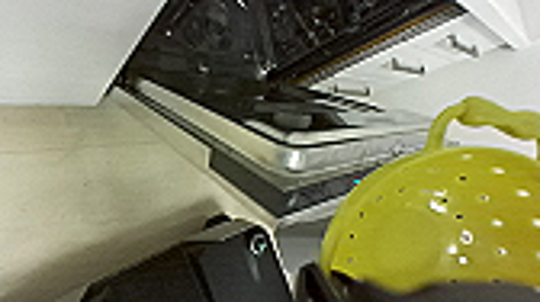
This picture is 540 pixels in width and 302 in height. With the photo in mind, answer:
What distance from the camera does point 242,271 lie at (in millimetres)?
764

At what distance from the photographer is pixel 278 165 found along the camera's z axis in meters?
0.337

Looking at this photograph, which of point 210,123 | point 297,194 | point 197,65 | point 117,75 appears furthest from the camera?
point 197,65

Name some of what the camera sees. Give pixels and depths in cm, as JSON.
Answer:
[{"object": "dishwasher door", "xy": [323, 152], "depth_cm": 35.6}]

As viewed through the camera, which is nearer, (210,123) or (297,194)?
(297,194)

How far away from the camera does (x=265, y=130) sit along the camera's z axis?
0.362m

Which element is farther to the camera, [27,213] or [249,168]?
[27,213]

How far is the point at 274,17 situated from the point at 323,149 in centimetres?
84.5

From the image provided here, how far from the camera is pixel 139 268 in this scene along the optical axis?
26.58 inches

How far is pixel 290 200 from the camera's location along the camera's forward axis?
0.312m

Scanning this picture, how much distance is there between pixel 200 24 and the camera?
38.92 inches

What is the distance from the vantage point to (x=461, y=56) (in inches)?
40.31

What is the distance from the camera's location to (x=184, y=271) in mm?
715

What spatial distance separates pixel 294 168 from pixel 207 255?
48.8 centimetres

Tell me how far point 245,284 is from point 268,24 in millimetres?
879

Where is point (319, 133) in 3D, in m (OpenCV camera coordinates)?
(0.064, -0.023, 0.374)

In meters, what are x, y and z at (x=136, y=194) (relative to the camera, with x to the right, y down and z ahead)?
(-0.410, 0.133, 0.898)

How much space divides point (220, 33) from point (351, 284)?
104.8 cm
